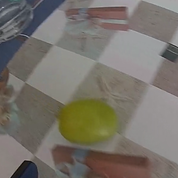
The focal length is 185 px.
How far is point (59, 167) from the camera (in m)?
0.16
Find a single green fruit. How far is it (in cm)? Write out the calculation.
Position in the image: (88, 121)
Edges: (57, 122), (118, 122)
Span in pixels = 118 - 57 = 61 px
True span ~ 5.0 cm
Distance = focal length * true span / span in pixels = 185 * 5.0 / 61 = 15.2 cm
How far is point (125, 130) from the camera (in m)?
0.17
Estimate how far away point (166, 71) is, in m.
0.19
